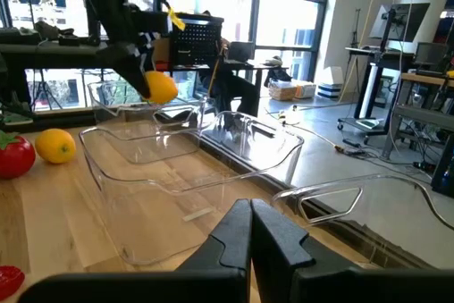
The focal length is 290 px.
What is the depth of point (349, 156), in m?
3.096
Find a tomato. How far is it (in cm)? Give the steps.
Location: (7, 153)
Edge pixels: (3, 177), (10, 133)
Apparent size = sqrt((10 - 3)**2 + (177 - 133)**2) = 45 px
Actual size ~ 6.6 cm
Distance = focal length * actual size / apparent size = 290 * 6.6 / 45 = 42.5 cm
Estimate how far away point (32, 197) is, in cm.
40.4
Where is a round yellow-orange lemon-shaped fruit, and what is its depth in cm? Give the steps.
Location: (54, 144)
Edge pixels: (55, 129), (55, 163)
Apparent size = 163 - 129 = 34 px
Actual size ~ 5.8 cm
Distance = focal length * actual size / apparent size = 290 * 5.8 / 34 = 49.5 cm
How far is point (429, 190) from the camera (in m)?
2.532
